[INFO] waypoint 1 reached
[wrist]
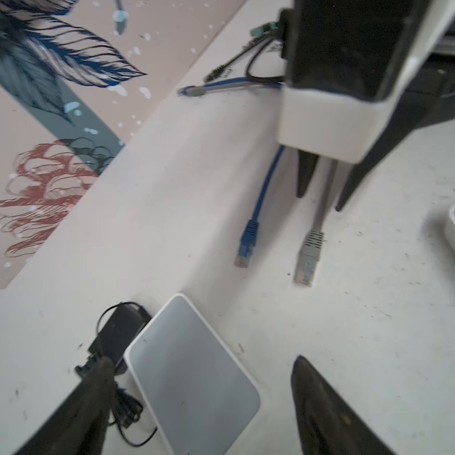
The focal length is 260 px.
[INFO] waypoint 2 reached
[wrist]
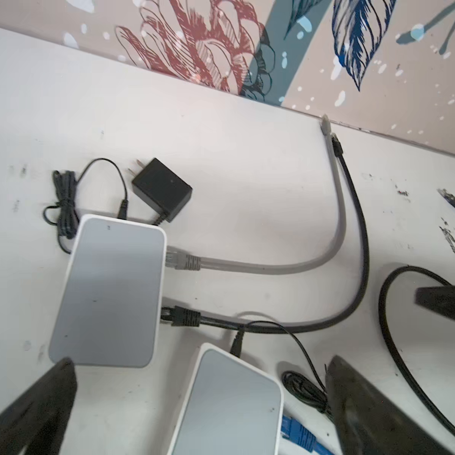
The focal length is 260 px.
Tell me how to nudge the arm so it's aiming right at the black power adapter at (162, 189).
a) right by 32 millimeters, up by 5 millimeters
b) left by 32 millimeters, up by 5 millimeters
b)
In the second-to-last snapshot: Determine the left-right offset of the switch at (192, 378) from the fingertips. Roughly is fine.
Left by 3 millimeters
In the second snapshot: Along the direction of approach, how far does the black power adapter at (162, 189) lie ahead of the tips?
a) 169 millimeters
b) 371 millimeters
a)
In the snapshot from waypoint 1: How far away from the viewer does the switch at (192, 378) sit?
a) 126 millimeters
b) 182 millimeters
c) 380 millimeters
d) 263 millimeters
b)
